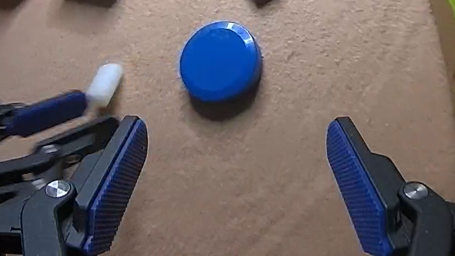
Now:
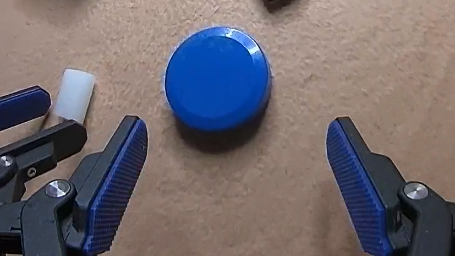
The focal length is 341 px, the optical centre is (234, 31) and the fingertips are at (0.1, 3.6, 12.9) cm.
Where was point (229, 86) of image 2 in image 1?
[229, 66]
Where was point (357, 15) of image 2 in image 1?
[328, 2]
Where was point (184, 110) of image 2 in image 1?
[196, 88]
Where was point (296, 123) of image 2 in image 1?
[283, 91]
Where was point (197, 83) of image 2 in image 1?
[204, 67]
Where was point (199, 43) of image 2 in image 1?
[204, 35]
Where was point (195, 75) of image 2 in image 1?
[202, 61]
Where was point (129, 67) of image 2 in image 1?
[150, 62]
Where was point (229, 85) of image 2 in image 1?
[229, 66]
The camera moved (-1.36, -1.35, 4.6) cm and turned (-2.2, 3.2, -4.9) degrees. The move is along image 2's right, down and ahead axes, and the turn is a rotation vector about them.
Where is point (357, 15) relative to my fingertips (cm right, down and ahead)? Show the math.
Same point in image 1: (328, 2)
Lens distortion: too large to triangulate
Depth ≈ 16.5 cm
Right of the camera ≈ 6.3 cm
Down from the camera ≈ -0.8 cm
Offset = (right, down, depth) - fingertips = (6.3, -0.8, 16.5) - (0.1, 3.6, 12.9) = (6.2, -4.4, 3.6) cm
Is that point where the fingertips would close? no
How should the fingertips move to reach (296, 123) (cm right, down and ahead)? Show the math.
Same point in image 1: (283, 91)
Lens distortion: small
Without the rotation = (283, 91) rotated by (2.2, -3.2, 4.9) degrees = (259, 80)
Shift in y = 80 - 123 = -43 px
Pixels from centre = 80 - 31 = 49 px
Depth = (focal length * move down - pixels from centre * move ahead) / shift = (341 * (-1.35) - 49 * 4.6) / (-43) = (-460.35 - 225.4) / (-43) = -685.75 / (-43) = 15.9 cm
Right of the camera ≈ 3.0 cm
Down from the camera ≈ 4.5 cm
Offset = (right, down, depth) - fingertips = (3.0, 4.5, 15.9) - (0.1, 3.6, 12.9) = (2.9, 0.9, 3.0) cm
Is that point where the fingertips would close? no
